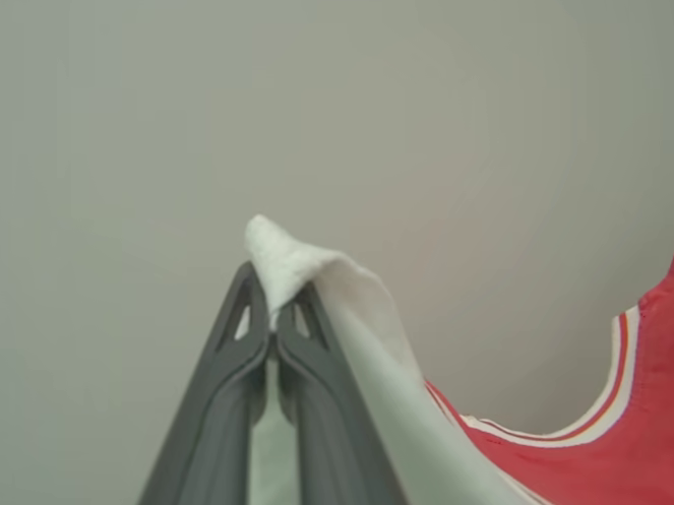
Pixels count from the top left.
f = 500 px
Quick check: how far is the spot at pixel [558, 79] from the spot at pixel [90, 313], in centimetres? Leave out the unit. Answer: 33.4
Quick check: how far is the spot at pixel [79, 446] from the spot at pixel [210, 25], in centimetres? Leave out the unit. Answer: 25.6
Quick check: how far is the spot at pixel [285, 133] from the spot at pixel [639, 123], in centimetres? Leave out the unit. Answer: 27.9
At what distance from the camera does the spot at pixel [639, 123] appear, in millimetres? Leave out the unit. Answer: 402
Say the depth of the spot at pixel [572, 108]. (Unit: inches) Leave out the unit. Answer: 14.3
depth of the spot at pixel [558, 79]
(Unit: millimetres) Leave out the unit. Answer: 353
